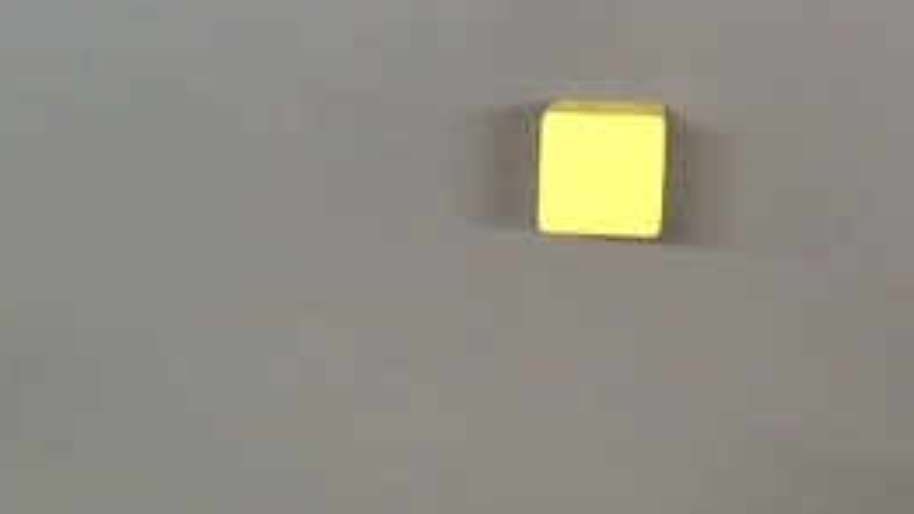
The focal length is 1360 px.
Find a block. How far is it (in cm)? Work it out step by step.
Position in the image: (600, 173)
Endpoints: (602, 239), (606, 103)
Size in pixels = √((606 - 602)² + (239 - 103)²) = 136 px
True size ≈ 5.5 cm
Distance = focal length × true size / size in pixels = 1360 × 5.5 / 136 = 55.0 cm
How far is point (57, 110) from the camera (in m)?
0.595
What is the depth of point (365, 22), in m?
0.588
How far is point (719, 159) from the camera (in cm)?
59.5
